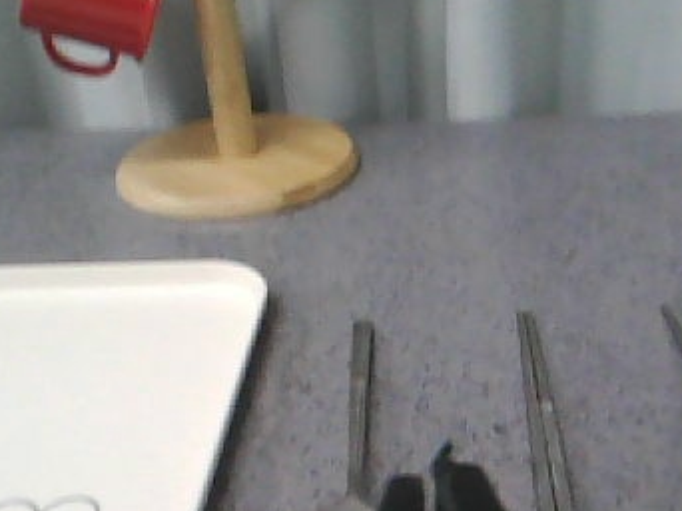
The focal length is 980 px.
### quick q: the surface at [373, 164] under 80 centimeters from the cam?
yep

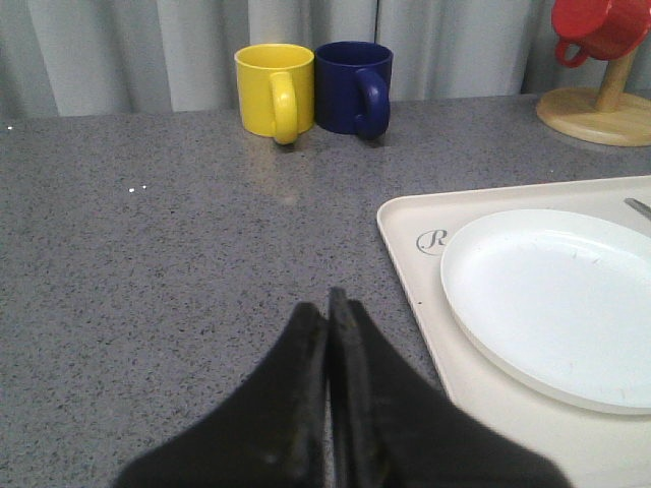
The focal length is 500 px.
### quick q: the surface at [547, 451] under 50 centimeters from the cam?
yep

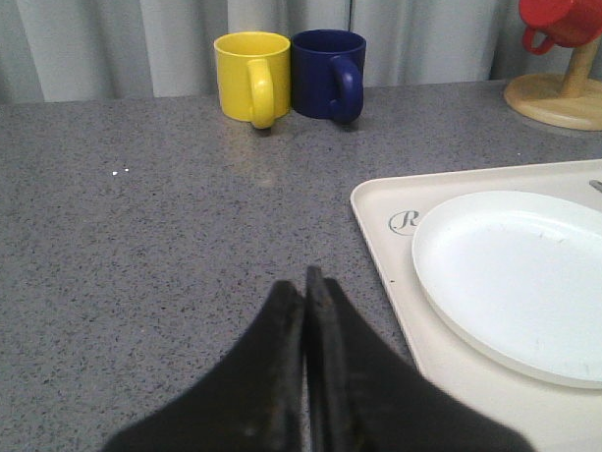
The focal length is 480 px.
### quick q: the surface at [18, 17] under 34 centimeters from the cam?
nope

